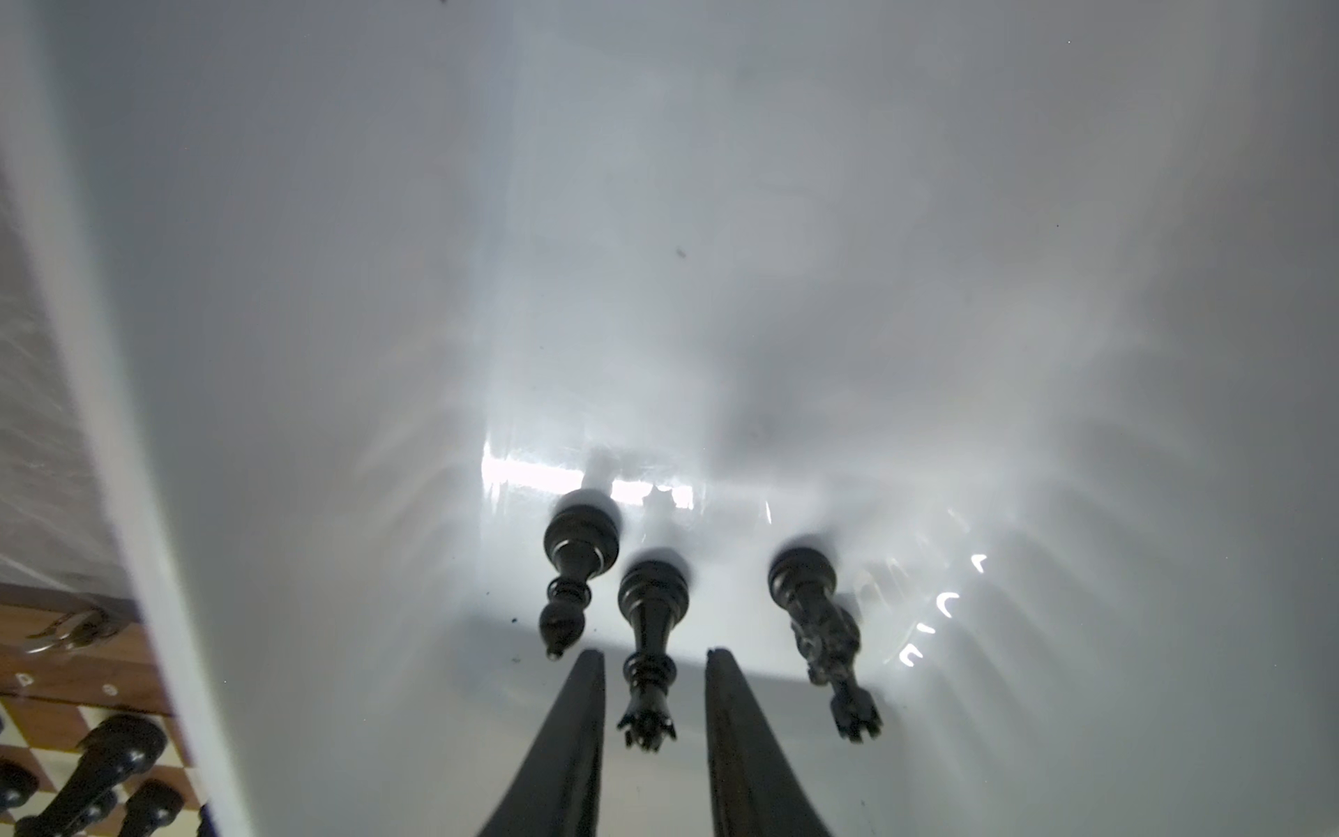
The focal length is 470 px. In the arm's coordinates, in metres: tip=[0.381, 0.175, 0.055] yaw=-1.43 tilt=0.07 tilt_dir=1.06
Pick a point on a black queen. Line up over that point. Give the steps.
Black queen: pixel (649, 616)
Spot straight below the gripper: (657, 541)
Offset right in the picture ≈ -0.002 m
Offset up in the picture ≈ -0.011 m
Picture right, in the arm's axes = (cos(yaw), sin(yaw)) = (cos(-1.43), sin(-1.43)) = (0.140, -0.990)
Picture up, in the arm's axes = (-sin(yaw), cos(yaw)) = (0.990, 0.140)
Move = offset right × picture right + offset up × picture up = -0.002 × (0.140, -0.990) + (-0.011) × (0.990, 0.140) = (-0.011, 0.000) m
Target = tip + move = (0.381, 0.175) + (-0.011, 0.000) = (0.370, 0.175) m
Distance to move = √((-0.011)² + 0.000²) = 0.011 m
Already lined up (within 0.02 m)? 0.011 < 0.02, so yes
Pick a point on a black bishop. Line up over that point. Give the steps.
Black bishop: pixel (572, 572)
Spot straight below the gripper: (657, 541)
Offset right in the picture ≈ -0.020 m
Offset up in the picture ≈ 0.004 m
Picture right, in the arm's axes = (cos(yaw), sin(yaw)) = (cos(-1.43), sin(-1.43)) = (0.140, -0.990)
Picture up, in the arm's axes = (-sin(yaw), cos(yaw)) = (0.990, 0.140)
Move = offset right × picture right + offset up × picture up = -0.020 × (0.140, -0.990) + 0.004 × (0.990, 0.140) = (0.001, 0.020) m
Target = tip + move = (0.381, 0.175) + (0.001, 0.020) = (0.382, 0.195) m
Distance to move = √(0.001² + 0.020²) = 0.02002 m
Already lined up (within 0.02 m)? 0.02002 ≥ 0.02, so no
